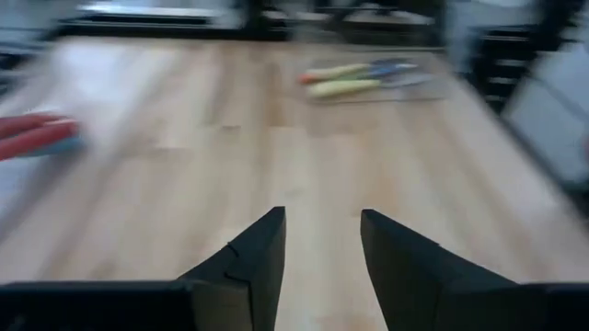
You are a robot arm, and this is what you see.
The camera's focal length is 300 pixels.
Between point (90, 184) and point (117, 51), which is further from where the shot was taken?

That would be point (117, 51).

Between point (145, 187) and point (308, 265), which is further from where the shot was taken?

That would be point (145, 187).

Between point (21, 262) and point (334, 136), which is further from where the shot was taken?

That would be point (334, 136).

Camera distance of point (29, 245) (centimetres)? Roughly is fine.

Maybe 29 cm.

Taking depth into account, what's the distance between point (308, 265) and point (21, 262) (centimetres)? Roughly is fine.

I'd say 27 cm.

